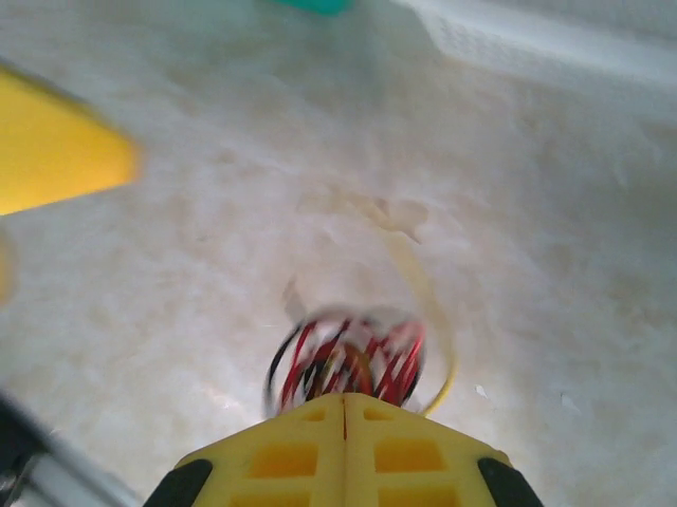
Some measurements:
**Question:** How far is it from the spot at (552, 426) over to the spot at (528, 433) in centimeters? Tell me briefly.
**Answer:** ~1.5 cm

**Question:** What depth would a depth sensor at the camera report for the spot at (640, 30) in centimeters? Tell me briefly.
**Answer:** The camera is 27.1 cm from the spot at (640, 30).

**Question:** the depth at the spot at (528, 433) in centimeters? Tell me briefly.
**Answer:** Roughly 26.0 cm.

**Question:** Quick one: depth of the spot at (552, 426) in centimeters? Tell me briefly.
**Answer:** Roughly 25.8 cm from the viewpoint.

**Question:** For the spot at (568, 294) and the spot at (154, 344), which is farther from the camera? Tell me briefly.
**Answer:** It would be the spot at (154, 344).

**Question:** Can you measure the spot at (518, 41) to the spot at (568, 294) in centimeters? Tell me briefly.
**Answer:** I get 17.8 cm.

